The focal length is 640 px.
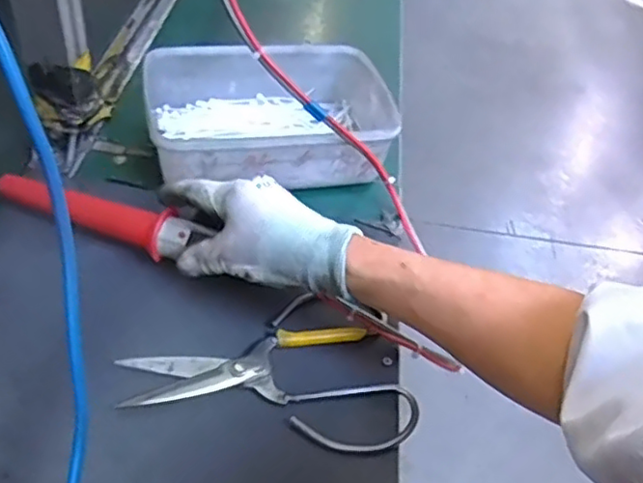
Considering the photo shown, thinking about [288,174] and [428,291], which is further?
[288,174]

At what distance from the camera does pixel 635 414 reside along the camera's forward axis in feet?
0.851

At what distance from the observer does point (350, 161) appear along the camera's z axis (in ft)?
1.935

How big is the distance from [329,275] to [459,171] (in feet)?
5.889

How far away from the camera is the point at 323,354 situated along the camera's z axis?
0.469 m

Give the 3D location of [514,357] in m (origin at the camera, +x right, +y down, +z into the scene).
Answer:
(0.119, 0.072, 0.393)

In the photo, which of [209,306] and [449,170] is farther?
[449,170]

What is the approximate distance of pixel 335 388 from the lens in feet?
1.478

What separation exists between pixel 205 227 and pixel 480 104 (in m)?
1.928

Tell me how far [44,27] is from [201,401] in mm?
329

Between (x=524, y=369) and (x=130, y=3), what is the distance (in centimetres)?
73.9

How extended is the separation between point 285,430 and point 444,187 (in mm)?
1770

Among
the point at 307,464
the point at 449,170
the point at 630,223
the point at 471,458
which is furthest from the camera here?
the point at 449,170

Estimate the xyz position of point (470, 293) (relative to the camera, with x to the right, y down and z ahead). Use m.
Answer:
(0.094, 0.033, 0.401)

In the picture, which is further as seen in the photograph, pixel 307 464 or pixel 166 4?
pixel 166 4

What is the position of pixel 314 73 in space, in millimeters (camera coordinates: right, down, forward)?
(-8, -184, 701)

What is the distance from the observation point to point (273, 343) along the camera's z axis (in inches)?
18.32

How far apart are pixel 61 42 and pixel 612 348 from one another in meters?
0.470

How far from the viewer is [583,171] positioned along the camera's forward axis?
1.999m

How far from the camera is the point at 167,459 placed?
0.397 metres

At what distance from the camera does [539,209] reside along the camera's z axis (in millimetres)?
1841

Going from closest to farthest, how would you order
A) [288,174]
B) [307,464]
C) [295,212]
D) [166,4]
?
[307,464] < [295,212] < [288,174] < [166,4]

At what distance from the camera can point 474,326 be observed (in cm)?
39.9
